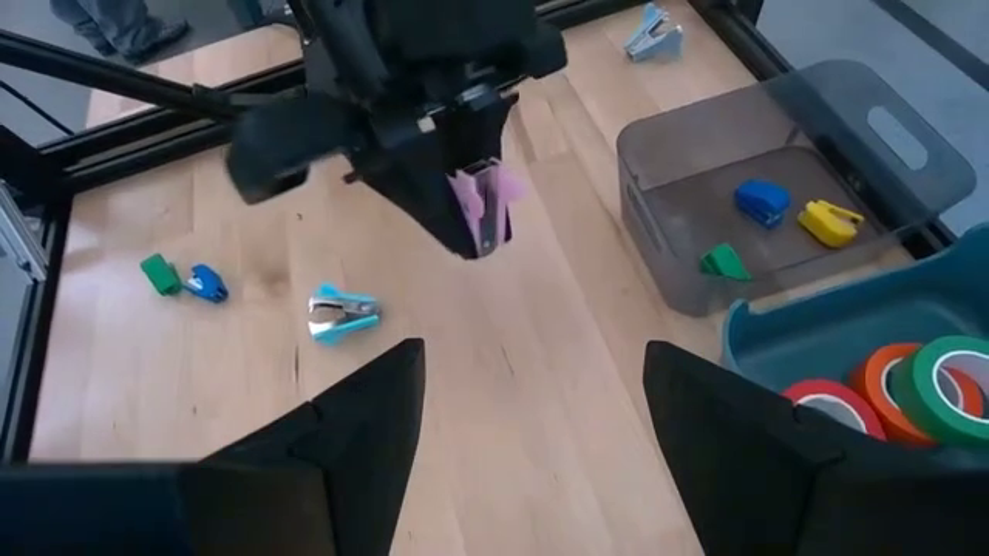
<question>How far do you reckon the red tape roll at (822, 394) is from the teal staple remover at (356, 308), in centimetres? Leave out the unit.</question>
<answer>33.8</answer>
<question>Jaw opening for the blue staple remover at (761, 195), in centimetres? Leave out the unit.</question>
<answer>3.8</answer>
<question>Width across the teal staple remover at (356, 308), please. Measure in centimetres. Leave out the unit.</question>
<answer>5.3</answer>
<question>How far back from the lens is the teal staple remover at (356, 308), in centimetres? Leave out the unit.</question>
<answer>41.0</answer>
